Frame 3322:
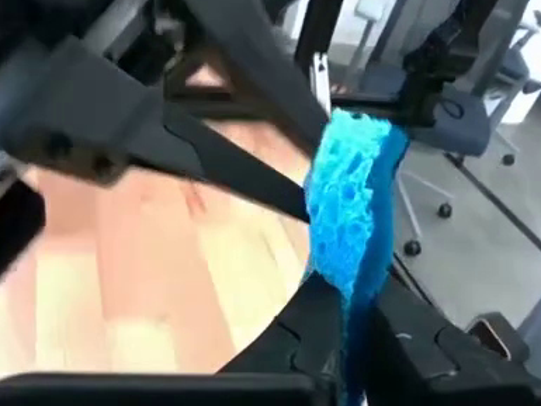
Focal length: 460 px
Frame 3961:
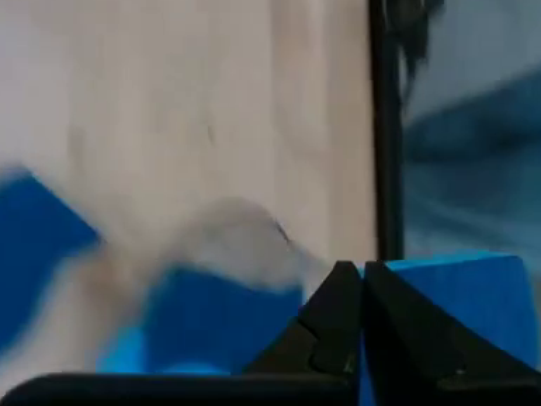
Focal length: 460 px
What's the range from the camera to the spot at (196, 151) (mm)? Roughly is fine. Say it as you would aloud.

Three hundred thirty-two millimetres.

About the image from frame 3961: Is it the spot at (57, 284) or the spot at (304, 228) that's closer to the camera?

The spot at (57, 284).

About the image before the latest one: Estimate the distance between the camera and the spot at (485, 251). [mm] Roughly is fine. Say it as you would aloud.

One thousand eight hundred nineteen millimetres.

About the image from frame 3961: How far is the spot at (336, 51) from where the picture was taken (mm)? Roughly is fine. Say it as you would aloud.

Three hundred eighty-nine millimetres.

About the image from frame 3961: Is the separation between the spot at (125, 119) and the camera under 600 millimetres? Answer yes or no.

Yes.

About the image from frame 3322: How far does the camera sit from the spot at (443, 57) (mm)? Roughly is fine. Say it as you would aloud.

Six hundred sixty-two millimetres.

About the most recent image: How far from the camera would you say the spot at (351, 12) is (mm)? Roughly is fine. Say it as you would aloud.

Three hundred ninety-seven millimetres.

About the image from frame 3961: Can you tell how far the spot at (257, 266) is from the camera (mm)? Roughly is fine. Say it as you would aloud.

Three hundred fifty millimetres.

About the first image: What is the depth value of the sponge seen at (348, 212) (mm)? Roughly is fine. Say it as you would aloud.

Eighty-eight millimetres.

